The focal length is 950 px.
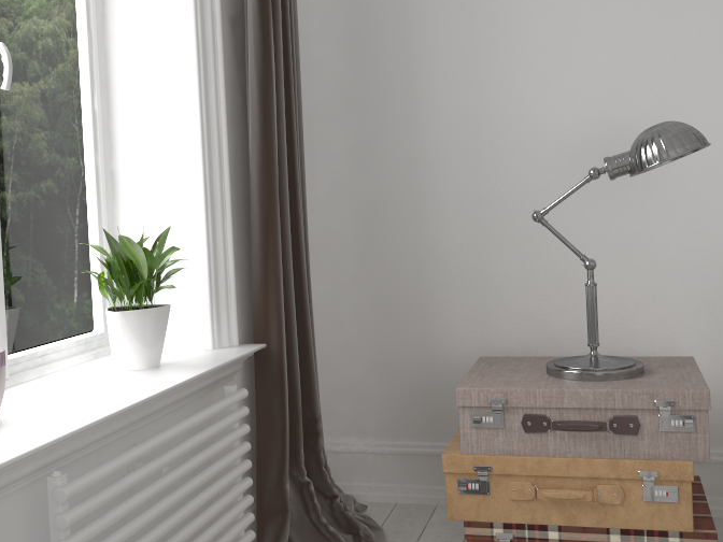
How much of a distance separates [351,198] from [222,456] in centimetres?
114

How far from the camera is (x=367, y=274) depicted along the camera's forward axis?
3.41 meters

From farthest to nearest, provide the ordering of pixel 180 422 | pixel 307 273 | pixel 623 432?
pixel 307 273
pixel 623 432
pixel 180 422

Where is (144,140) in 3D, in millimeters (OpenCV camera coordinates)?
(-617, -372, 2680)

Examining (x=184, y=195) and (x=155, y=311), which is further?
(x=184, y=195)

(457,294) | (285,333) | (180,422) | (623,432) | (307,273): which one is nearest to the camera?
(180,422)

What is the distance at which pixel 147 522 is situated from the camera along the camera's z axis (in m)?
1.98

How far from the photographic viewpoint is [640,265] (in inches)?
125

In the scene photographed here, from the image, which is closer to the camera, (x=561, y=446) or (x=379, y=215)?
(x=561, y=446)

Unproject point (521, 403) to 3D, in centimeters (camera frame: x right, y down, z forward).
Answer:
(43, 35, 259)

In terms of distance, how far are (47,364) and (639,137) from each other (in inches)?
66.5

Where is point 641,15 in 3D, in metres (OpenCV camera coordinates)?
(0.91, -0.83, 3.11)

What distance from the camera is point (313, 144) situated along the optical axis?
342 cm

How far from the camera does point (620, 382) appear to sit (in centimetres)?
262

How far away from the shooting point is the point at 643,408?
8.24 ft

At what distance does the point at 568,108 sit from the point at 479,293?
693mm

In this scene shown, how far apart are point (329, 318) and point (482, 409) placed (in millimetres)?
967

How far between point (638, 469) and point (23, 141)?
5.86 ft

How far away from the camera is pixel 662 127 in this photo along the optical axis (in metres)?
2.60

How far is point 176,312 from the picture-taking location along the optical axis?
2699mm

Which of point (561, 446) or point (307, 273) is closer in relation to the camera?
point (561, 446)

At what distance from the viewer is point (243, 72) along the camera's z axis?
2868mm

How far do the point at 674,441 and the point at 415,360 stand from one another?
3.55ft
